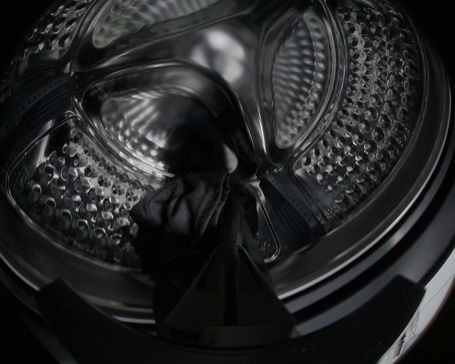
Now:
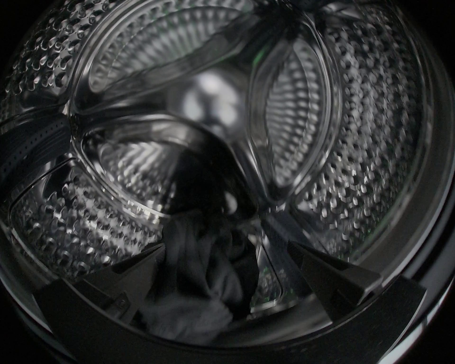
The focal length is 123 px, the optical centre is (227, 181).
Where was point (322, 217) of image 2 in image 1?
[318, 181]
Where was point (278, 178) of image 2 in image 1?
[278, 140]
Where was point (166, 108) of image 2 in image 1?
[174, 57]
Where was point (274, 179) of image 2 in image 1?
[275, 141]
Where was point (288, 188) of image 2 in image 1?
[288, 151]
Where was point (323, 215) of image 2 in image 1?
[318, 180]
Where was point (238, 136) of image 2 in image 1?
[245, 91]
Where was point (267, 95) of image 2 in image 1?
[274, 59]
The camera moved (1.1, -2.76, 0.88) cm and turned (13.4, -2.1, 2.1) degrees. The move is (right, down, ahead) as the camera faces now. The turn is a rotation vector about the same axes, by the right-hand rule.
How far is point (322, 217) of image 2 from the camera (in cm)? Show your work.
Same point in image 1: (318, 181)
Lens distortion: too large to triangulate
Estimated depth ≈ 19.0 cm
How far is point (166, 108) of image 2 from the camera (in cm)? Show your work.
Same point in image 1: (174, 57)
Lens distortion: too large to triangulate
Estimated depth ≈ 12.9 cm
